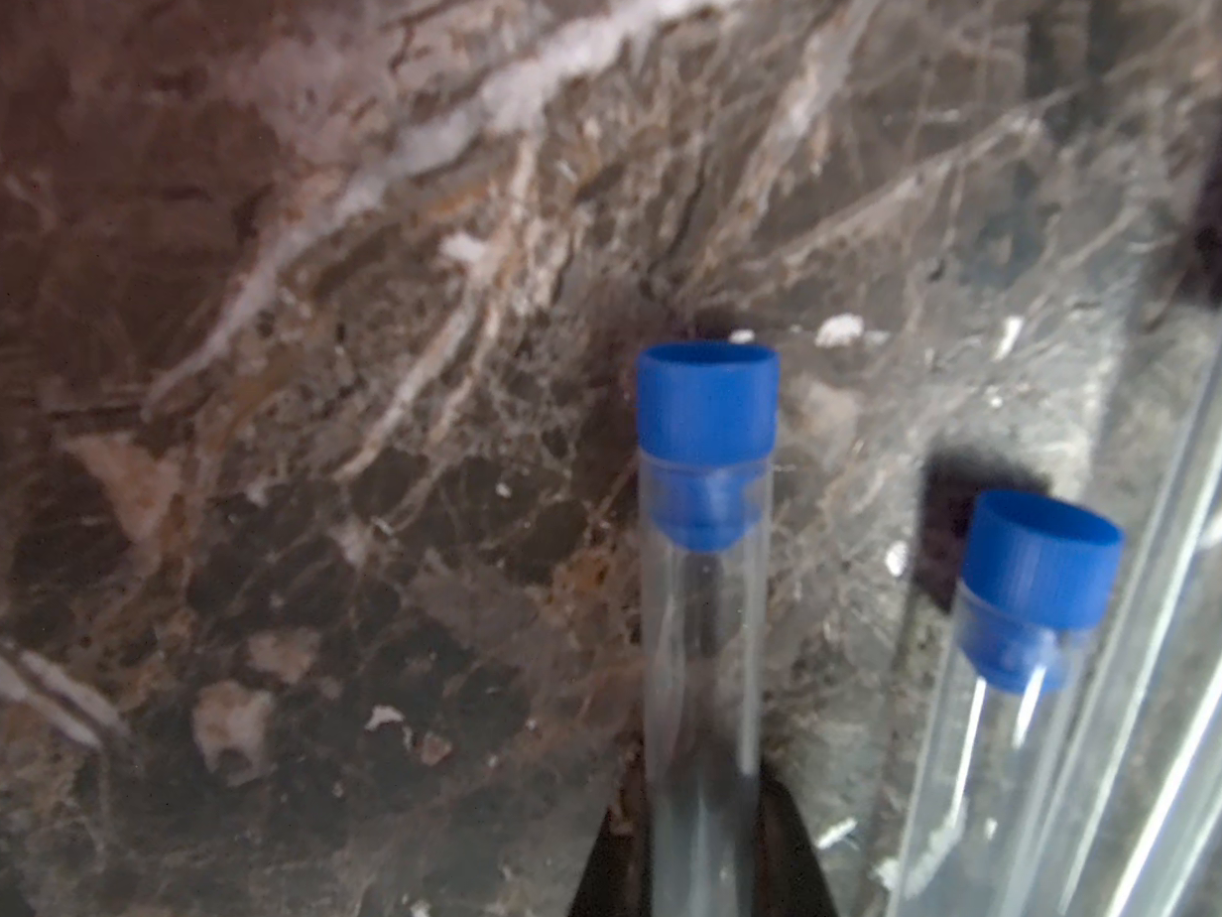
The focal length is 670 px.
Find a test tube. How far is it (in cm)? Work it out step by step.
Pixel: (713, 536)
Endpoints: (646, 696), (759, 696)
Apparent size = 759 - 646 = 113 px
Physical size ~ 1.5 cm
Distance = focal length * physical size / apparent size = 670 * 1.5 / 113 = 8.9 cm
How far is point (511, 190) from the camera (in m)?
0.078
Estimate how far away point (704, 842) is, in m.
0.097
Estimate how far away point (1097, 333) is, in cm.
8.0
